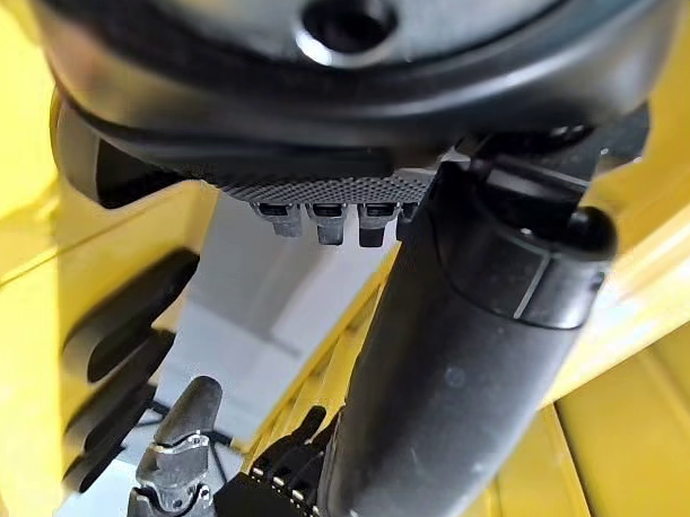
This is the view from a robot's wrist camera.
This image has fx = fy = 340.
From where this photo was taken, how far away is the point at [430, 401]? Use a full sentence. The point at [430, 401] lies at roughly 2.8 in from the camera.
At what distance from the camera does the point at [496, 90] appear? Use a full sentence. The point at [496, 90] has a depth from the camera of 1.9 in.
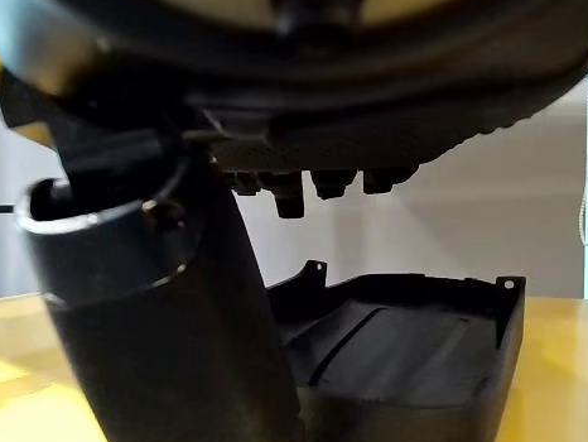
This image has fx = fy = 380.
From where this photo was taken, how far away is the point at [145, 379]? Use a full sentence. The point at [145, 379] lies at roughly 2.2 in from the camera.
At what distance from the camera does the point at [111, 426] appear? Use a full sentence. The point at [111, 426] has a depth from the camera of 2.5 in.
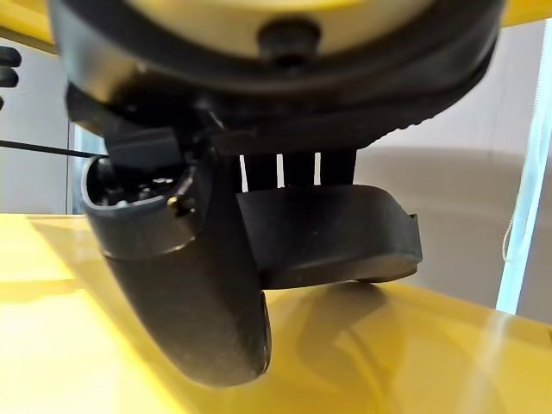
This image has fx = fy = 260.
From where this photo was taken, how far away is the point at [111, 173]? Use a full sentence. The point at [111, 173] lies at roughly 2.4 in from the camera.
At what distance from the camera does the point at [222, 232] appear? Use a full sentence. The point at [222, 232] has a depth from the camera of 2.6 in.
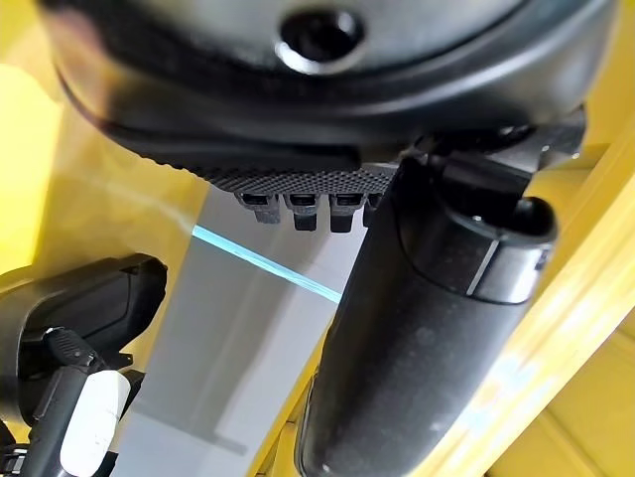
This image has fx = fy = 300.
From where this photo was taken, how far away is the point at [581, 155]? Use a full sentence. The point at [581, 155] lies at roughly 6.9 in from the camera.
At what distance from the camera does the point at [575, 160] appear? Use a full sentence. The point at [575, 160] has a depth from the camera of 7.1 in.
